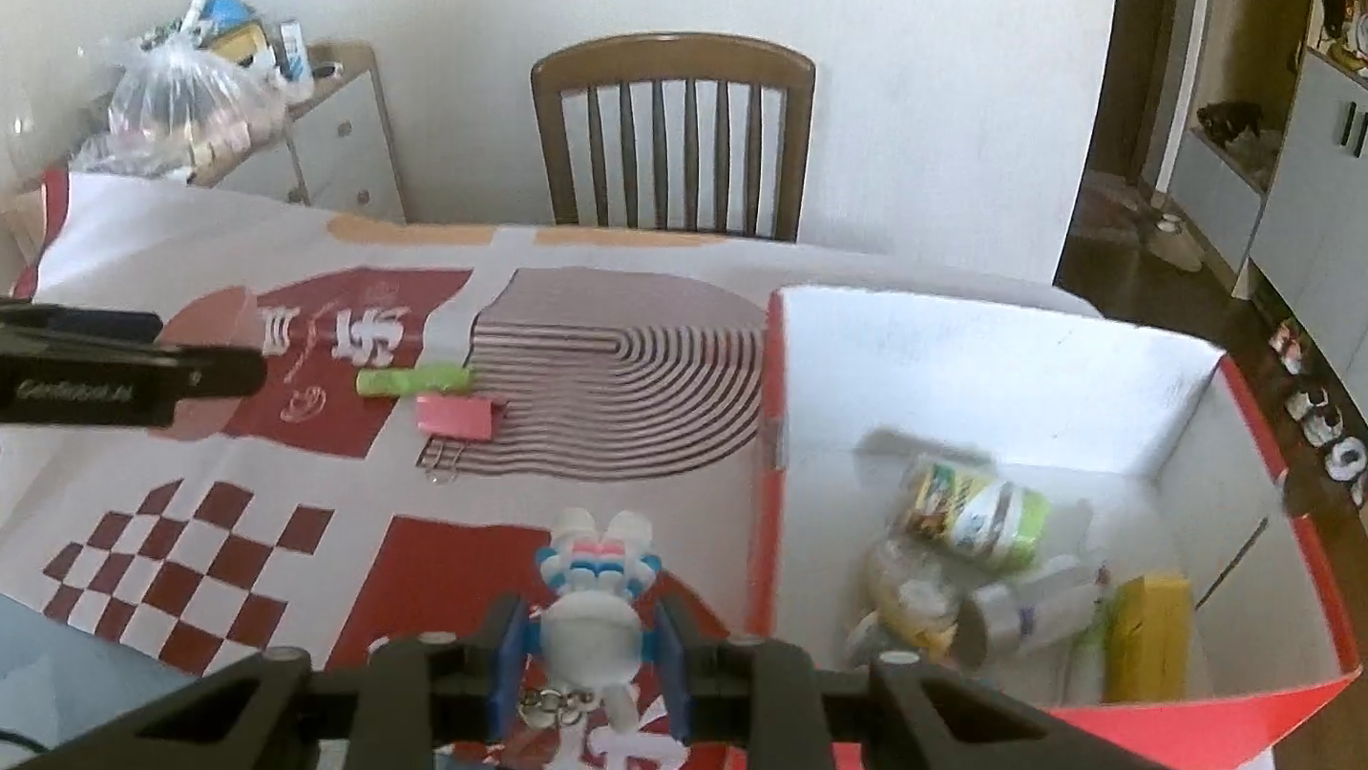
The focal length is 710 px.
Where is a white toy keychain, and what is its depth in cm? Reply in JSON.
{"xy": [589, 629], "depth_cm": 13.4}
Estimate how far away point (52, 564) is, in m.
0.387
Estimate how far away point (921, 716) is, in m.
0.071
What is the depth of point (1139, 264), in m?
1.882
